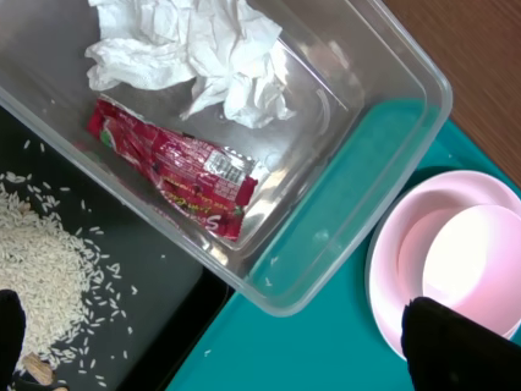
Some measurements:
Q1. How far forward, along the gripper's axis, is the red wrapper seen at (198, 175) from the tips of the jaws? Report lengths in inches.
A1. 8.0in

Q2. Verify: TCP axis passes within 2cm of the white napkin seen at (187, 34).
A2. no

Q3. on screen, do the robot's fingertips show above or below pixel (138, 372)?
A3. above

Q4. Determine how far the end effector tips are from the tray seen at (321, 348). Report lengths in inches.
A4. 12.0in

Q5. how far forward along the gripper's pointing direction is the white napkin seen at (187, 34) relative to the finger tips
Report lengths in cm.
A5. 20.4cm

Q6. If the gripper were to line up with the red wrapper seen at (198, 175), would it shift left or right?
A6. left

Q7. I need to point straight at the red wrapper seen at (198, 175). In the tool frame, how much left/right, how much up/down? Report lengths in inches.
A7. left 0.5in, down 2.5in

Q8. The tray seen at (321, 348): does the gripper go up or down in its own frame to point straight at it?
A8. down

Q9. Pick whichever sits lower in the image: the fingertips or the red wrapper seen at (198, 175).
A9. the fingertips

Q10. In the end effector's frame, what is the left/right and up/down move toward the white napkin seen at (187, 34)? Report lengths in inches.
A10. left 0.7in, up 1.5in

